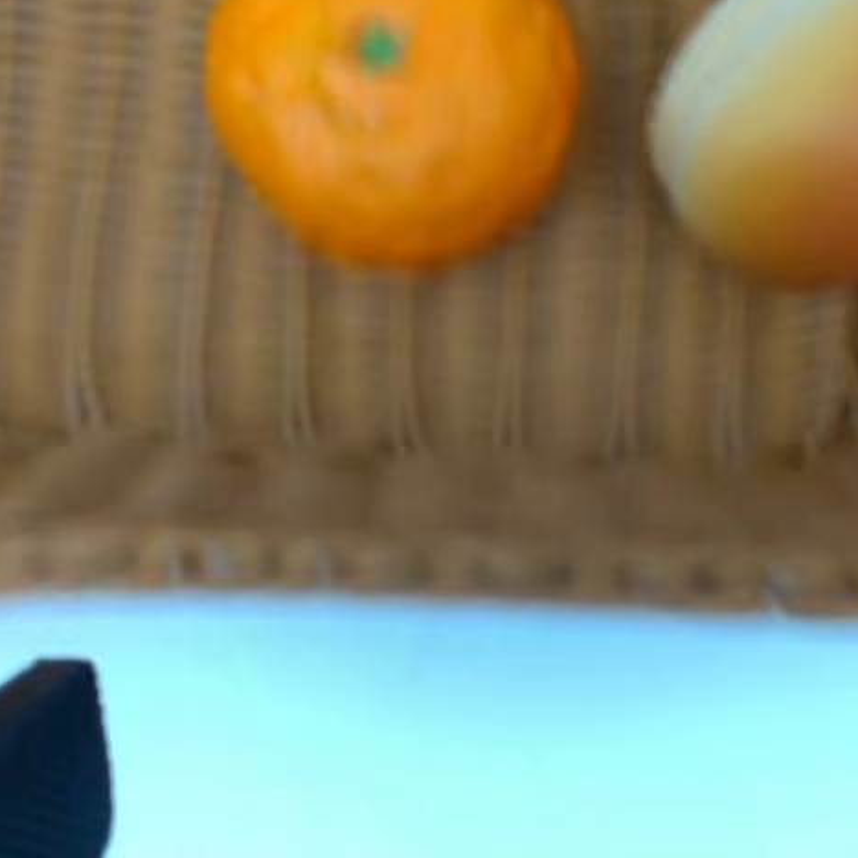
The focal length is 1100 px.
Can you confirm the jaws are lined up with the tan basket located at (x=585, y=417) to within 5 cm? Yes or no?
Yes
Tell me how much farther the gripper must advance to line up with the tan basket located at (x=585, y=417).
152 mm
